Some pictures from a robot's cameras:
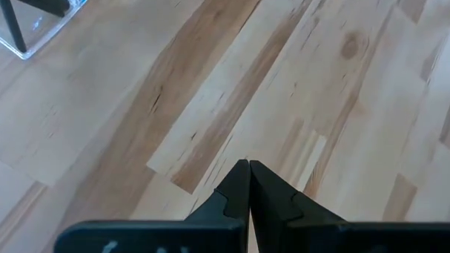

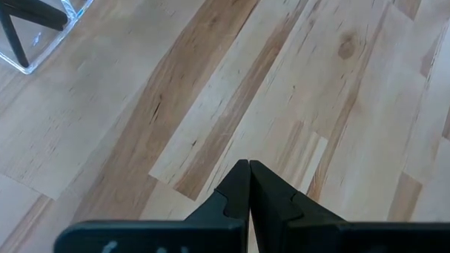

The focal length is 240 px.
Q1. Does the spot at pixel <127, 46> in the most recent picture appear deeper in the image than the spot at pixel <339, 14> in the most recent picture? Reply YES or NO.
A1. NO

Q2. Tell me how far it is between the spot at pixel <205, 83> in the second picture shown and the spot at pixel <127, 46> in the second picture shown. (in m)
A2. Around 0.07 meters.

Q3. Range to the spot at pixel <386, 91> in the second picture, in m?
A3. I'd say 0.27 meters.

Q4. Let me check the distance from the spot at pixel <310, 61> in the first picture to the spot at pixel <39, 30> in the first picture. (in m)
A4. Looks like 0.24 meters.

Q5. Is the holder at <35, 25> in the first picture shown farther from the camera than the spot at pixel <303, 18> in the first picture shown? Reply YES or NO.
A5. NO

